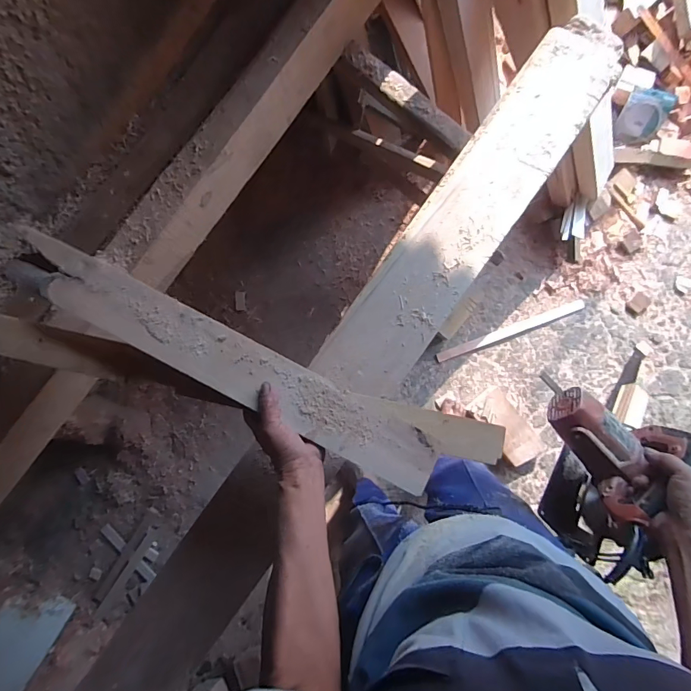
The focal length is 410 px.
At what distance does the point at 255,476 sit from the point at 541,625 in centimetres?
46.0

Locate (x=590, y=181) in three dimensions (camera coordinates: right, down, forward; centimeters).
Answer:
(71.1, -47.5, 119.9)

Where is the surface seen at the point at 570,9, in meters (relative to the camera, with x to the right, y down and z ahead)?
(0.410, -0.612, 0.754)

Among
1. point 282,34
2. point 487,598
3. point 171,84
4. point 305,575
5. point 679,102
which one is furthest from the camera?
point 679,102

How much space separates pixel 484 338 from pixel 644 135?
82.1 cm

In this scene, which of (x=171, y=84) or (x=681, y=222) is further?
(x=681, y=222)

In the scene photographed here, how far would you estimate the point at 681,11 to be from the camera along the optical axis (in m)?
1.257

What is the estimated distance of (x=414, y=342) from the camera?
674mm

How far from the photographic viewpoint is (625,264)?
4.420 feet

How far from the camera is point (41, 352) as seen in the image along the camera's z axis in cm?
55.9

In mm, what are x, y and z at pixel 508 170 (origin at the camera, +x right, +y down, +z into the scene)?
(267, -286, 677)

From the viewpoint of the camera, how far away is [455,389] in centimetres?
134.1

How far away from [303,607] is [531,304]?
47.34 inches

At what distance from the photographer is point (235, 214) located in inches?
53.51

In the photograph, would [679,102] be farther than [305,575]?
Yes

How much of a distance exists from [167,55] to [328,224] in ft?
2.121

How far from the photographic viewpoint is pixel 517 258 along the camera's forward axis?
1.367 m

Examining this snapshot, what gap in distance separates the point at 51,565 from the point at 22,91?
4.352 feet

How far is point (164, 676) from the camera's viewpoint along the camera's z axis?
658 mm

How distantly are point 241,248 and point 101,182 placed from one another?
0.647 meters

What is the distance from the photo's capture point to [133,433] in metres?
1.264

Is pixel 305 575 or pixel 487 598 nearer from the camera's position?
pixel 487 598

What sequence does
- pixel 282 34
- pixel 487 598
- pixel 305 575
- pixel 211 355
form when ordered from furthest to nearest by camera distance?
pixel 282 34
pixel 211 355
pixel 305 575
pixel 487 598
